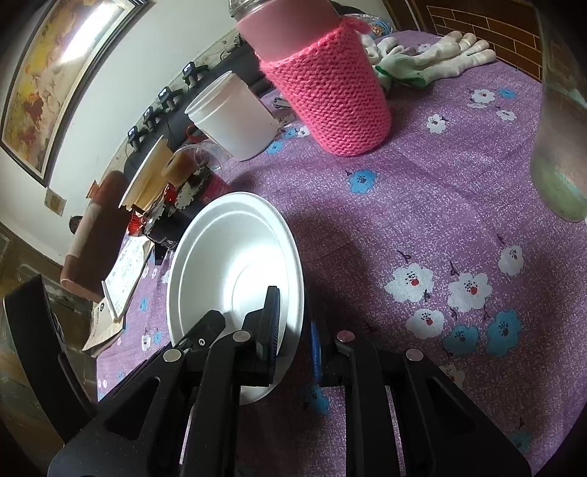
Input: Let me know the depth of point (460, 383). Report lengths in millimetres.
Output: 69 mm
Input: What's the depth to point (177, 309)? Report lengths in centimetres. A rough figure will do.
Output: 15 cm
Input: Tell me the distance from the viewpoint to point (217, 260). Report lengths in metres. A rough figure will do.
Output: 0.17 m
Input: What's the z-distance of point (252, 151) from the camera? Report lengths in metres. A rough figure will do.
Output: 0.26 m
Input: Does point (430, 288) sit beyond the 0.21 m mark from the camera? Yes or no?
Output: no
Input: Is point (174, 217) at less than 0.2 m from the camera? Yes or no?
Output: no
